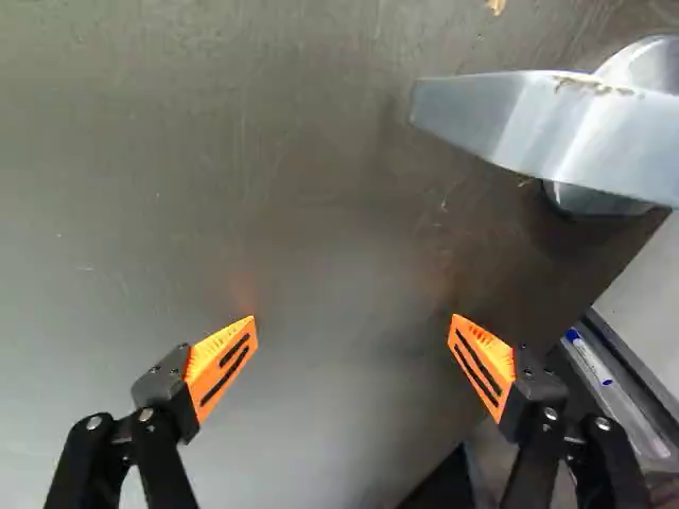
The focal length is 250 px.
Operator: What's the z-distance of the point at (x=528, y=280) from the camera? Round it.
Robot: Approximately 0.23 m.
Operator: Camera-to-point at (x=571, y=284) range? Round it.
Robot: Approximately 0.23 m.
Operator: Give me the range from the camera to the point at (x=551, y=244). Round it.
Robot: Approximately 0.21 m.
